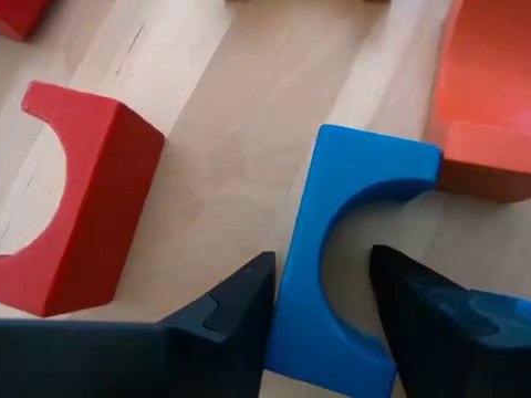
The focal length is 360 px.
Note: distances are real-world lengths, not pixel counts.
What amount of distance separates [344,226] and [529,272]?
0.179ft

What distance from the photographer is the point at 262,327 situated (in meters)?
0.080

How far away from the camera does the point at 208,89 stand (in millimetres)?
127

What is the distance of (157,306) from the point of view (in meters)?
0.117

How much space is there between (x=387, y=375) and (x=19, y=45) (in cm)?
17.2

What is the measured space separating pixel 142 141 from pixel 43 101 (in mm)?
28

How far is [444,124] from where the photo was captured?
0.096m

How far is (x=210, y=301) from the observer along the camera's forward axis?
68mm

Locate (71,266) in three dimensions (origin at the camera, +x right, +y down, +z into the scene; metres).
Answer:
(-0.051, 0.018, 0.096)

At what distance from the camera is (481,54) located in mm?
97

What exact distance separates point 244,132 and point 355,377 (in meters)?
0.081

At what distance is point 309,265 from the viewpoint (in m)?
0.084

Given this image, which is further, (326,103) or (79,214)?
(326,103)

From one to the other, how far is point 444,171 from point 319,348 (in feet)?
0.179

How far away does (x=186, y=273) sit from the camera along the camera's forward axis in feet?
0.385

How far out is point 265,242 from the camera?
11.5cm

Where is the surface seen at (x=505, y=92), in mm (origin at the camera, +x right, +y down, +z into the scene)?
(65, -29, 94)

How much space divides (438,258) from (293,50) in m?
0.083

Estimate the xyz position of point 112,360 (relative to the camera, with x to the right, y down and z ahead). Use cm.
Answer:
(-1.5, 1.6, 3.6)

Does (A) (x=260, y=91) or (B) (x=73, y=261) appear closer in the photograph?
(B) (x=73, y=261)
